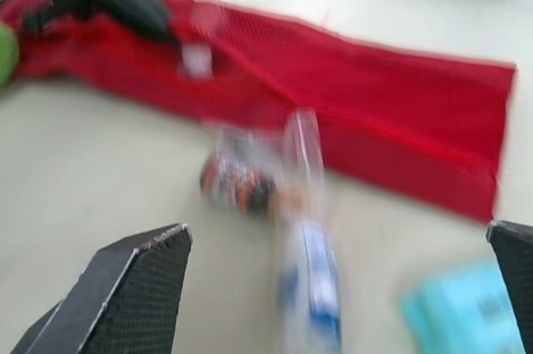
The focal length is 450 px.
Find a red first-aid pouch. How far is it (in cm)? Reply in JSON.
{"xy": [414, 123], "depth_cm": 31.4}
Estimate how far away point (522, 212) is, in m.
0.276
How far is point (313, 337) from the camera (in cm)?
21.4
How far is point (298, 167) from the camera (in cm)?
27.6
